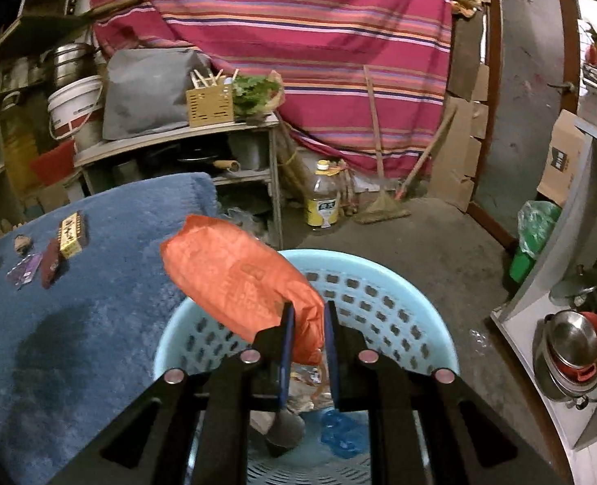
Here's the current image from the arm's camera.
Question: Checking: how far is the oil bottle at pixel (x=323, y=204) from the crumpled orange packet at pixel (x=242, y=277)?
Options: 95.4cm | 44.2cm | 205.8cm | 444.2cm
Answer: 95.4cm

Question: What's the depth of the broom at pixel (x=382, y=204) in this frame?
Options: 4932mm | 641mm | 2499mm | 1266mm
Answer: 1266mm

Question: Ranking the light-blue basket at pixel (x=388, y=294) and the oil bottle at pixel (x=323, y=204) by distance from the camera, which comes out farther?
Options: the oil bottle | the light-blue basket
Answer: the oil bottle

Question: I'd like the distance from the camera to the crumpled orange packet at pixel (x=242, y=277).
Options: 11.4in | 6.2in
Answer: 6.2in

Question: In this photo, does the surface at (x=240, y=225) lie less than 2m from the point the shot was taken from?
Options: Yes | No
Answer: Yes

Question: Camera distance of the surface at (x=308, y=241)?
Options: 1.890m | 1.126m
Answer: 1.126m

